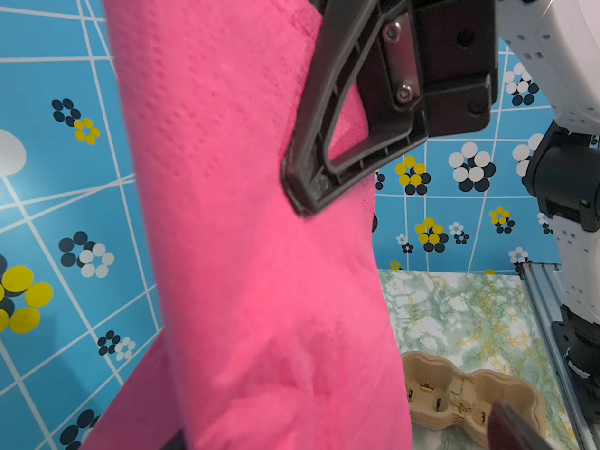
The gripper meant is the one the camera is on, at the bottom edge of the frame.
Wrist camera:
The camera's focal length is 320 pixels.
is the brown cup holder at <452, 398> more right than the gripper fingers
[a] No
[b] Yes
b
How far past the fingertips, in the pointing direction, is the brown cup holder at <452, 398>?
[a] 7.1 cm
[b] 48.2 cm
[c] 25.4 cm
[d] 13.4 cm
c
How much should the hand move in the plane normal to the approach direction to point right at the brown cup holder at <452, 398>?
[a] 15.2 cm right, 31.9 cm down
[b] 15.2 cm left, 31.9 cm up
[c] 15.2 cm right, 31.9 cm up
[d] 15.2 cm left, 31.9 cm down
a
